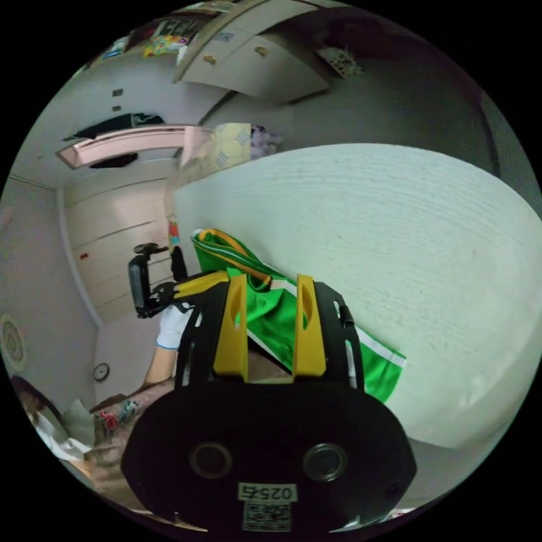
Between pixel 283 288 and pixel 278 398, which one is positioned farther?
pixel 283 288

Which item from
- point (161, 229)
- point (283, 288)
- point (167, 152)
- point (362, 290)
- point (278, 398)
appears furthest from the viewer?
point (161, 229)

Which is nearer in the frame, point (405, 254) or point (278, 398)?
point (278, 398)

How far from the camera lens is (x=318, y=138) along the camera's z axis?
0.677 m

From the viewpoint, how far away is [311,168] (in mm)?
146

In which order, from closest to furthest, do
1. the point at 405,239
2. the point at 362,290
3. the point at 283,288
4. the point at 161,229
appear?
1. the point at 405,239
2. the point at 362,290
3. the point at 283,288
4. the point at 161,229

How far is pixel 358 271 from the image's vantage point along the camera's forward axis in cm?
14.9

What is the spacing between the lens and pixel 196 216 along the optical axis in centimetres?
42.9

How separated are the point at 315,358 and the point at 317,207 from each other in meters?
0.150

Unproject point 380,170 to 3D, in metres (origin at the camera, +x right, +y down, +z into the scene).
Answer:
(0.094, -0.093, 0.101)

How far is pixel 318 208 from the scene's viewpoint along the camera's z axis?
0.159 metres

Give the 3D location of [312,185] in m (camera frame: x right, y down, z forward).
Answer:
(0.044, -0.099, 0.154)

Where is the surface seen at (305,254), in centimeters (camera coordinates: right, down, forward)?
(4.1, -2.7, 19.2)

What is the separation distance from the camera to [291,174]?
0.166m

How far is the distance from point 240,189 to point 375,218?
0.696 ft

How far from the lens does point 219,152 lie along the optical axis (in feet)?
2.046

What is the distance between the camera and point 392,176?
0.316 feet

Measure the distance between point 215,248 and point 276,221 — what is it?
5.09 inches

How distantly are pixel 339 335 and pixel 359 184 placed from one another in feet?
0.433

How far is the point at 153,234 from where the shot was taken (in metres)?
2.666

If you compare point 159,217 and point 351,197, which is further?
point 159,217

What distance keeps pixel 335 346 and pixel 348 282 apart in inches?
4.34

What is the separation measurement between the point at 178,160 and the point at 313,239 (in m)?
3.490
